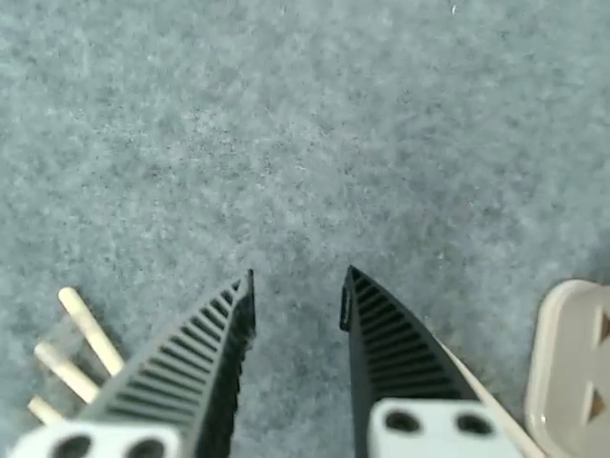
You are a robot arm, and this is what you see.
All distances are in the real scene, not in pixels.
- Can you measure point (27, 241) to point (374, 141)?
- 13.7 centimeters
- Between point (27, 241) and point (538, 117), which is further from where the shot was taken?
- Point (538, 117)
- For the log: distance between point (582, 312) and point (548, 213)?
- 4.6 centimeters
- Does point (352, 207) fall at a range of less than 10 centimeters from the camera? Write 1 for yes and 0 for no.
- 0
- Which of the two, point (548, 213) or point (582, 312), is further from the camera?
- Point (548, 213)
- Estimate how far from the lens point (374, 141) is.
- 18.1 centimeters
- what is distance of point (344, 172) to the camera
- 17.6 centimeters
